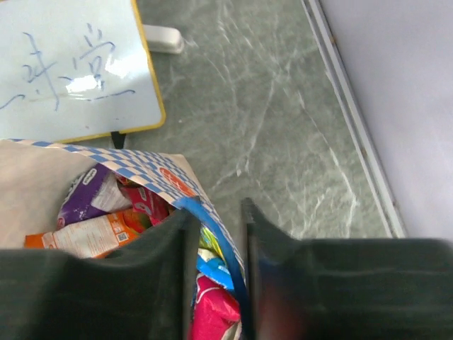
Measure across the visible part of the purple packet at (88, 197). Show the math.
True size ≈ 5.9 cm
Edges: (81, 174), (94, 216)
Size in the image = √((94 − 81)² + (216 − 174)²) = 44 px
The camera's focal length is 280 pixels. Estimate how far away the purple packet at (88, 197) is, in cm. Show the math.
Depth = focal length × true size ÷ size in the image = 280 × 5.9 ÷ 44 = 37.5 cm
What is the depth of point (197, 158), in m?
0.47
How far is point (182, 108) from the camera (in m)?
0.48
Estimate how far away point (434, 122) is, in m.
0.33
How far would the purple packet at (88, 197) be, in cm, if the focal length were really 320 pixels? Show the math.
Depth = focal length × true size ÷ size in the image = 320 × 5.9 ÷ 44 = 42.9 cm
